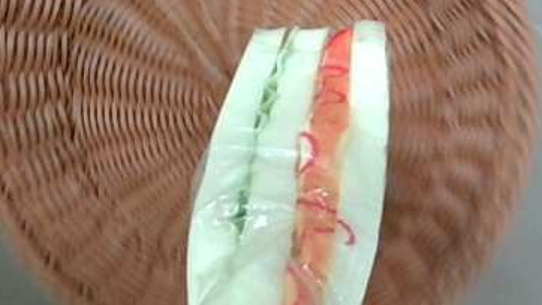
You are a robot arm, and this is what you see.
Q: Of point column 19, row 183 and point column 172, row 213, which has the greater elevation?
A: Point column 19, row 183
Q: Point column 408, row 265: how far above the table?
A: Around 3.9cm
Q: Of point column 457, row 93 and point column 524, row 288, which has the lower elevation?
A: Point column 524, row 288
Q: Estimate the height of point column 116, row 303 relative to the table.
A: Around 4.4cm
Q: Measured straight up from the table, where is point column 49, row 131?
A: Around 2.3cm
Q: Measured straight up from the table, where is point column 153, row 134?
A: Around 1.5cm
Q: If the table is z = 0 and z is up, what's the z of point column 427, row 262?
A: Around 4.6cm
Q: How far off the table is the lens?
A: Around 33.9cm
